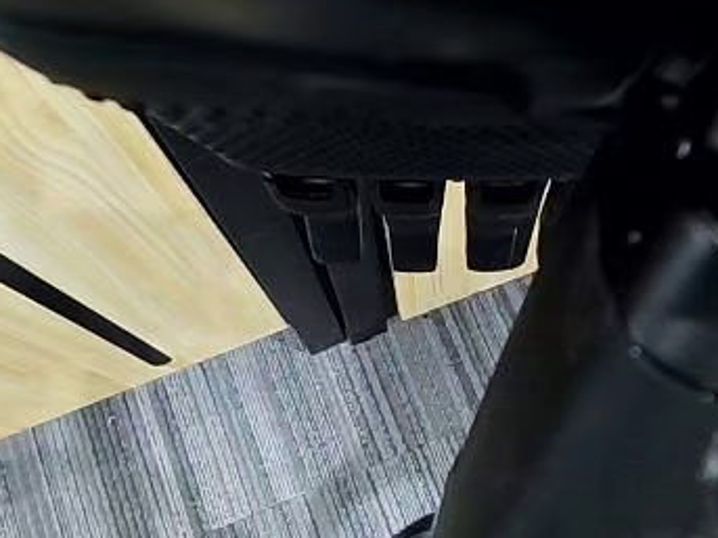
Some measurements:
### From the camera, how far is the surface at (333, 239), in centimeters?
I'd estimate 13.8 cm.

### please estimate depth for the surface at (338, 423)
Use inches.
Somewhere near 24.6 in.

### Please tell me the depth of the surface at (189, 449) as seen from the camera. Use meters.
It's roughly 0.634 m from the lens.

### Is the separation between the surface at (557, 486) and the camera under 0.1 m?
Yes

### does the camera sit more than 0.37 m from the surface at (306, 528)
Yes

